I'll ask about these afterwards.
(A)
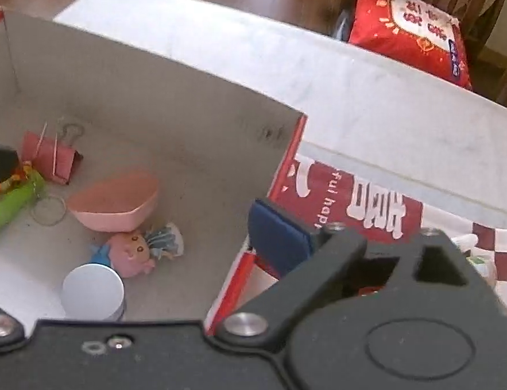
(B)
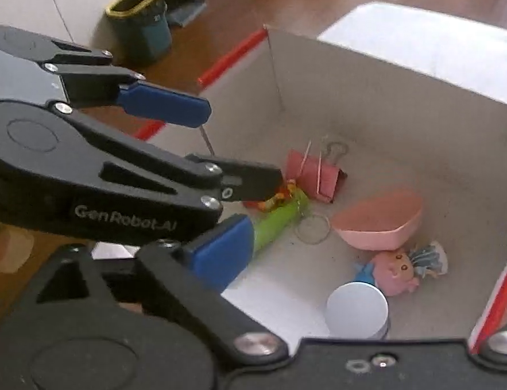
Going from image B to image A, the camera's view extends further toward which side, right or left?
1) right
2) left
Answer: 1) right
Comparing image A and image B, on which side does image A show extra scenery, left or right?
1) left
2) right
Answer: 2) right
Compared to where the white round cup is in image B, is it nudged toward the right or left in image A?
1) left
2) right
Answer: 1) left
